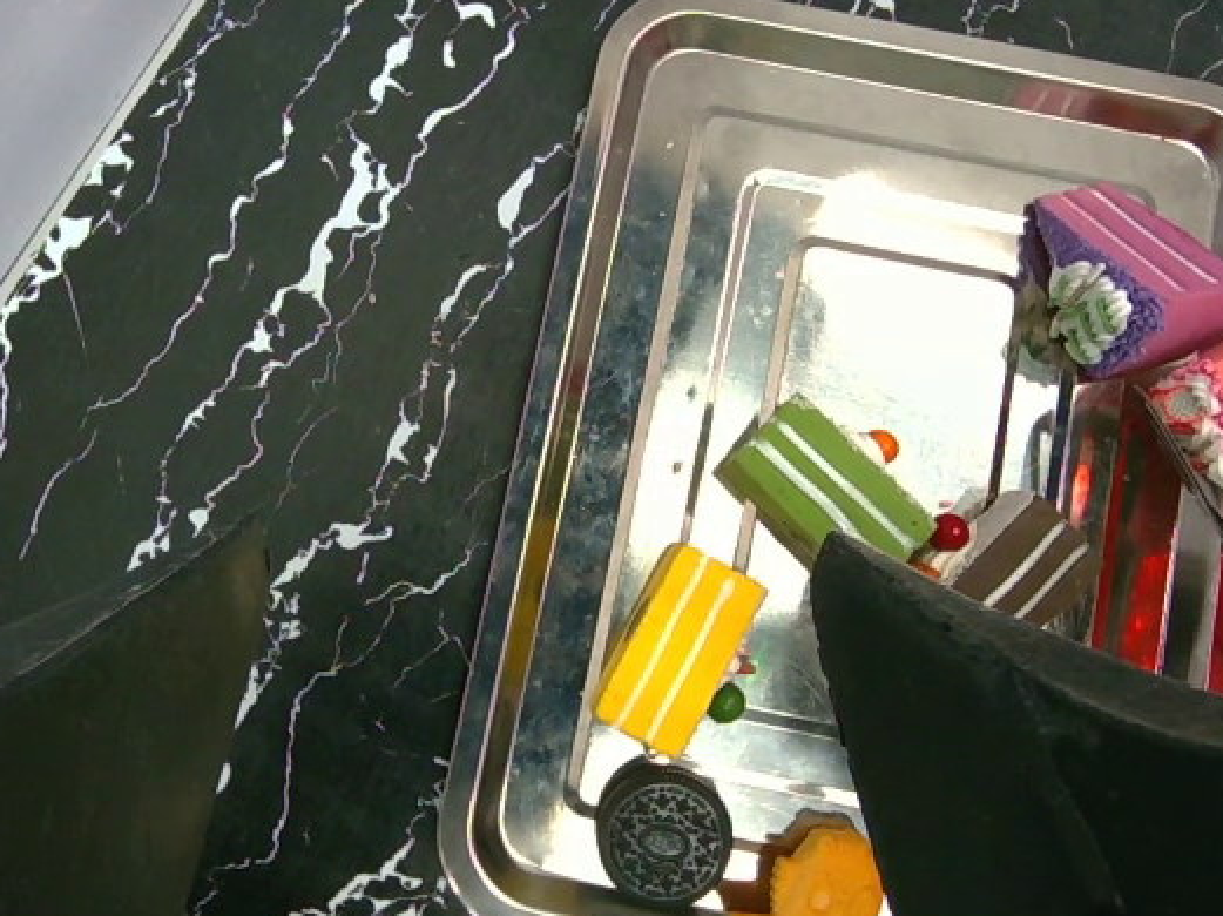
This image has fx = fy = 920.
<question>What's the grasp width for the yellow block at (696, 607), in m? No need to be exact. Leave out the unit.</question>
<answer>0.03</answer>
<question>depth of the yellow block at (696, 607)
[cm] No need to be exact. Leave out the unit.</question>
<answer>30</answer>
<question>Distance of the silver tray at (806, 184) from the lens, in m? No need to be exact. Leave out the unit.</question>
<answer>0.35</answer>
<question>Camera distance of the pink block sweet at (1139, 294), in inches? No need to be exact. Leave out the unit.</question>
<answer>12</answer>
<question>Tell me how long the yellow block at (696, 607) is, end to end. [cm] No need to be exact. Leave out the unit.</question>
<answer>6</answer>
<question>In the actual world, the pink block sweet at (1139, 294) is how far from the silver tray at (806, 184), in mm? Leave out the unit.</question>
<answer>118</answer>
